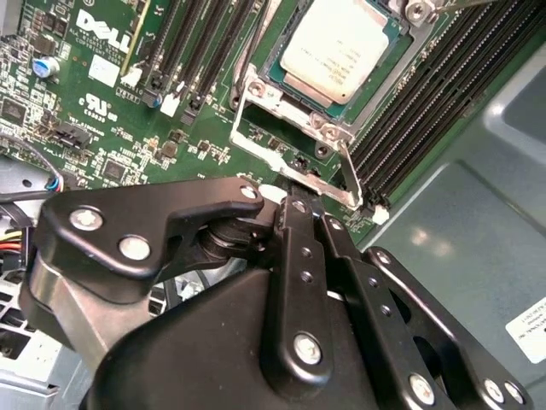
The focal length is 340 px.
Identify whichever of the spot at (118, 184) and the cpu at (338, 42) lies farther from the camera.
The spot at (118, 184).
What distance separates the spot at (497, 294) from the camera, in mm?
137 millimetres.
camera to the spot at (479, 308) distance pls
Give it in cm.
14.1 centimetres.
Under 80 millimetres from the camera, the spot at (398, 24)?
No.
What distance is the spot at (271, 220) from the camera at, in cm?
11.9 centimetres.
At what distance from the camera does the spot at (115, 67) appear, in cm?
17.1 centimetres.
